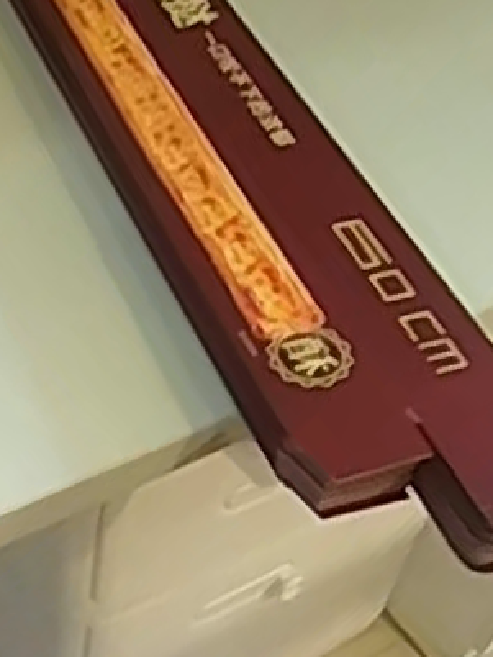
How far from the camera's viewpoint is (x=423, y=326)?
54.9 cm

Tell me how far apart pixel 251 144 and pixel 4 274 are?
0.152 meters

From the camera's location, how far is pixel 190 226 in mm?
581

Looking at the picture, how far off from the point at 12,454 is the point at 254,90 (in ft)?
0.879

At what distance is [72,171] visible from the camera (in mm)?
661

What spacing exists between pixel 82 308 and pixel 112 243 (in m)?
0.049

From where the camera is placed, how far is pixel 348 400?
1.673ft

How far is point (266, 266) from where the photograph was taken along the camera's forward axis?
56.0 centimetres

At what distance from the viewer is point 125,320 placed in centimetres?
59.0

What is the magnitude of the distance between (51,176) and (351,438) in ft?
0.870

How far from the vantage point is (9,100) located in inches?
27.80

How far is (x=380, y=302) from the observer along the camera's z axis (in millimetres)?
558

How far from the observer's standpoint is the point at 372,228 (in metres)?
0.590

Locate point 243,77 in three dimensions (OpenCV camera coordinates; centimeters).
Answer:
(-0.4, -14.3, 67.1)

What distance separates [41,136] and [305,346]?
0.249 metres

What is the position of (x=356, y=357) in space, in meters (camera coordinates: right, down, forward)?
(0.050, 0.014, 0.526)

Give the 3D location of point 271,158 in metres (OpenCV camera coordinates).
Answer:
(0.012, -0.090, 0.624)
